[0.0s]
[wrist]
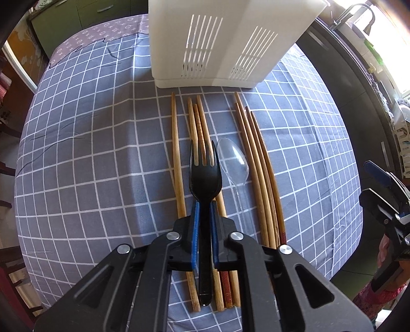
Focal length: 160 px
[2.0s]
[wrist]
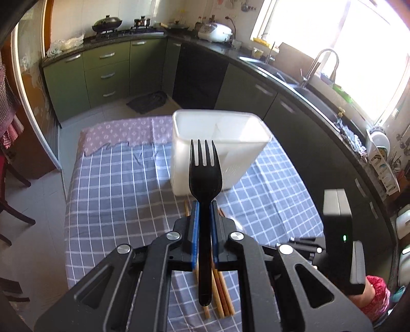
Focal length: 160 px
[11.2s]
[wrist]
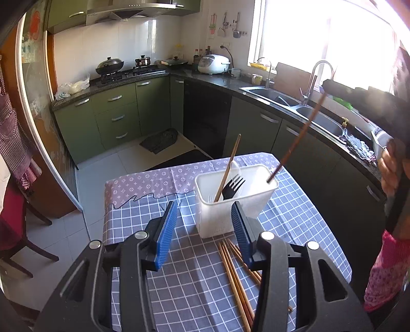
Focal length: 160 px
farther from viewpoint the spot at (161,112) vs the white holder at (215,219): The spot at (161,112)
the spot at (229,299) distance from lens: 0.233 m
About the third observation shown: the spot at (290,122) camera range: 0.762 m
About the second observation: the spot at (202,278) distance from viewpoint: 0.082 m
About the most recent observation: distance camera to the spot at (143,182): 0.450 m
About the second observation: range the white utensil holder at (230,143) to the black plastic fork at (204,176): 0.091 m
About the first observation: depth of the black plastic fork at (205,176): 0.129 m
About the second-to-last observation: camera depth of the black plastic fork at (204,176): 0.127 m
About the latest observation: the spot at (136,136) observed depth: 1.715 m
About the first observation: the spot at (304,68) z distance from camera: 0.248 m
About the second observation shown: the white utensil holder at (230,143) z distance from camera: 0.201 m
